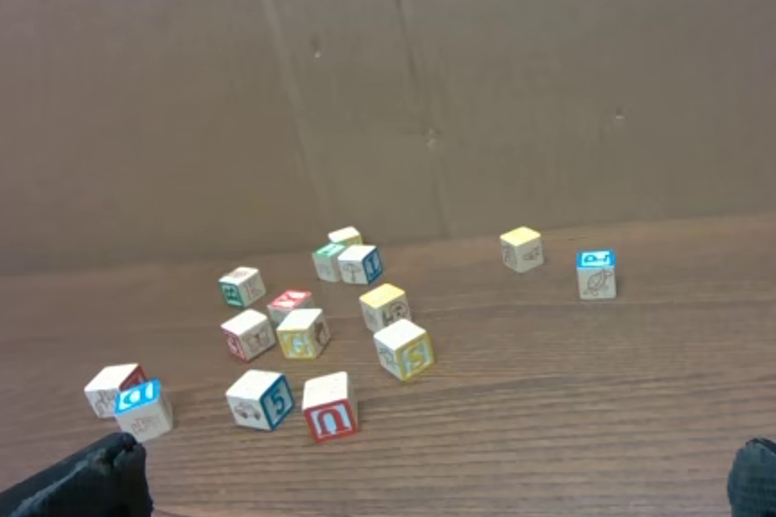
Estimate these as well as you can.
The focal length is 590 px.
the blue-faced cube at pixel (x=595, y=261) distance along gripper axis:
0.36 m
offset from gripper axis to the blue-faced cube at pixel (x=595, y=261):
0.11 m to the right, then 0.13 m down
